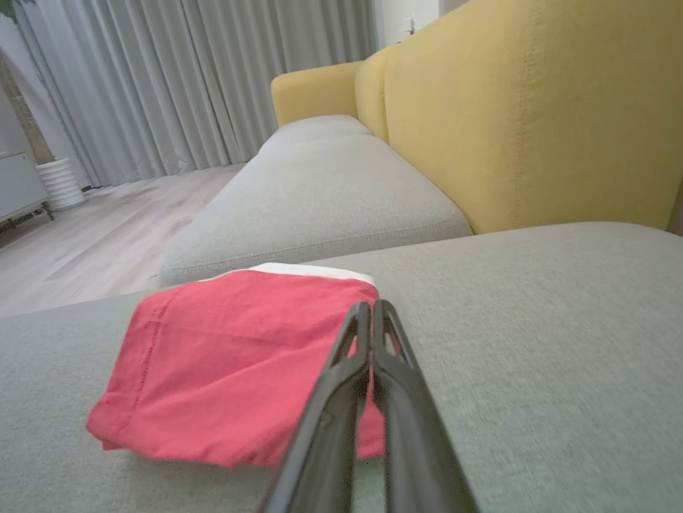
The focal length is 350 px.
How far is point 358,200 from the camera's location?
0.65 m

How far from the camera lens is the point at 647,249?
327 mm

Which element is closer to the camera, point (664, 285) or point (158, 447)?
point (158, 447)

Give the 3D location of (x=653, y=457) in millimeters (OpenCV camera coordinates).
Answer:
(152, 97, 148)

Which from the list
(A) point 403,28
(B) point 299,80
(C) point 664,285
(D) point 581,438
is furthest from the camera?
(B) point 299,80

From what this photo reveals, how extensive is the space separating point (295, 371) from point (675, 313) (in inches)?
10.85

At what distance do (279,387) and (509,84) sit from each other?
1.636 ft

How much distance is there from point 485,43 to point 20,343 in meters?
0.69

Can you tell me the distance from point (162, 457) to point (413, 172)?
0.76 m

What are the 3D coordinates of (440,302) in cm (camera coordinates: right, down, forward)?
(8.3, 3.8, 28.5)

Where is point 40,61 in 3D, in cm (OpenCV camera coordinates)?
(-253.2, -163.7, 314.5)

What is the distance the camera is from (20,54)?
3034mm

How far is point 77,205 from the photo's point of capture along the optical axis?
2.96m

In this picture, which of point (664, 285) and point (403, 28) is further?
point (403, 28)

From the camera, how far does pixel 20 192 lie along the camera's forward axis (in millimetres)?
2403

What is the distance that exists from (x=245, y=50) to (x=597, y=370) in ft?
12.09

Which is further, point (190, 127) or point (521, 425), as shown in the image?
point (190, 127)

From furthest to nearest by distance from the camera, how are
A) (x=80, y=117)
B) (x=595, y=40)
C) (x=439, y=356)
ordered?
(x=80, y=117) → (x=595, y=40) → (x=439, y=356)

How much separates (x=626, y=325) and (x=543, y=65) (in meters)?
0.37

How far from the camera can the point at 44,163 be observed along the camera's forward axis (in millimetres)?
2814

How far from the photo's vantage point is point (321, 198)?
681mm

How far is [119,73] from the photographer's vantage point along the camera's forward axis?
126.88 inches

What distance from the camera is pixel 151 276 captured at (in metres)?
1.43
